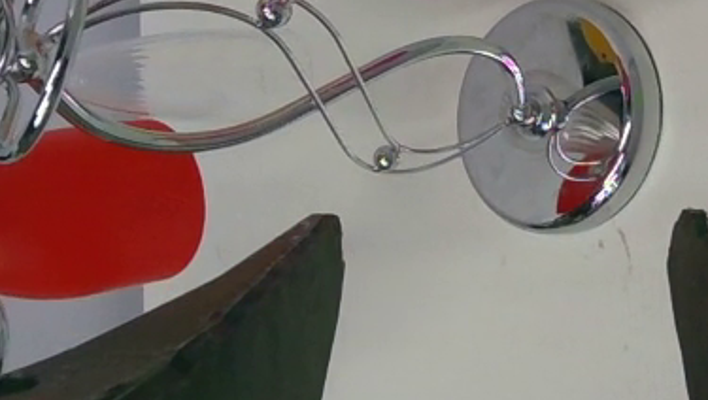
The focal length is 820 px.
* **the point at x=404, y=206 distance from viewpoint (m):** 0.61
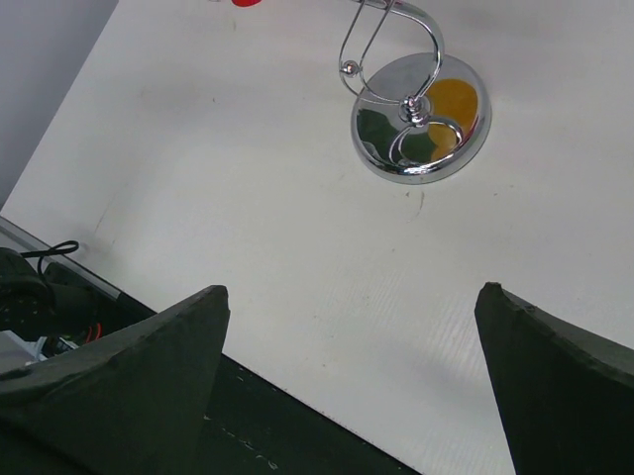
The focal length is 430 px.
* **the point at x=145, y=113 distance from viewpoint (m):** 0.63
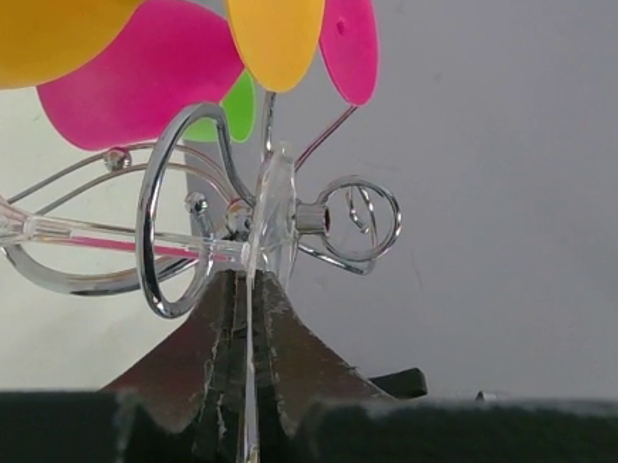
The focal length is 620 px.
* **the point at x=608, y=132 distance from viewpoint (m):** 0.78
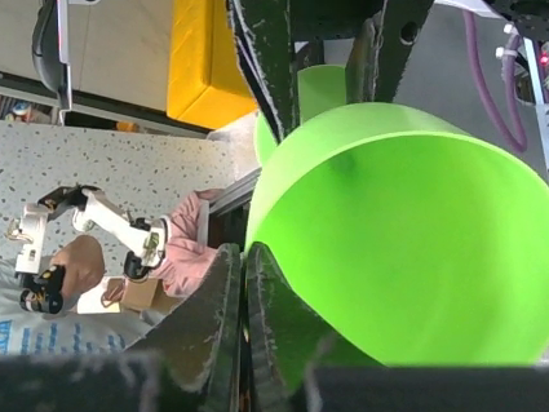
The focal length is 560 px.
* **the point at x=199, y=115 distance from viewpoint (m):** 2.65
